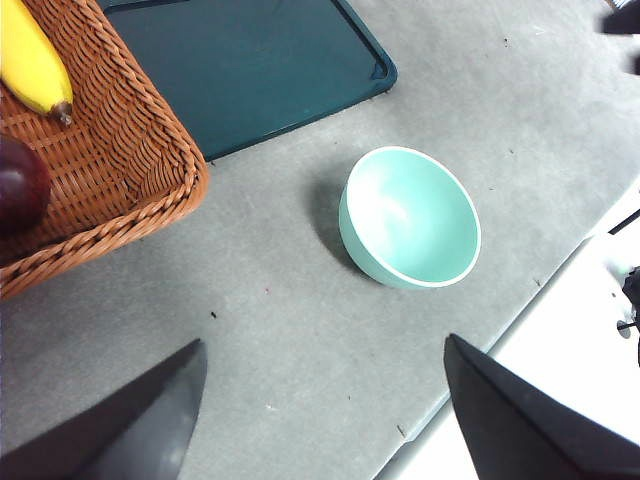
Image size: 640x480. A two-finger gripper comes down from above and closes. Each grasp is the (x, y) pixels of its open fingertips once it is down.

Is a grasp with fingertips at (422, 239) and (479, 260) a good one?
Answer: Yes

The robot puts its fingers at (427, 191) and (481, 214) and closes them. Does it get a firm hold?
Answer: No

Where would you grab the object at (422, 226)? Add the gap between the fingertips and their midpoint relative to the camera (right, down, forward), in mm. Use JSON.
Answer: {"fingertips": [[400, 263], [404, 324]], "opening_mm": 51, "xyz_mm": [59, 41, 356]}

